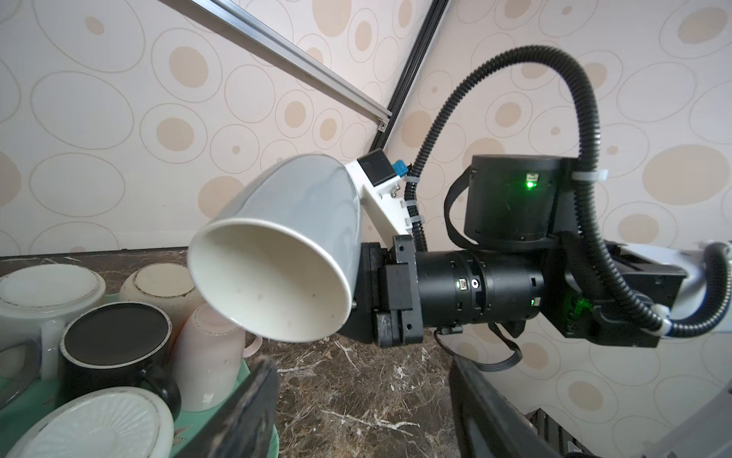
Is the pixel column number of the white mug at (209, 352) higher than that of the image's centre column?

No.

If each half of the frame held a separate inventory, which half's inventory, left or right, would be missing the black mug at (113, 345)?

Right.

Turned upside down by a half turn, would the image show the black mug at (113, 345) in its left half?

No.

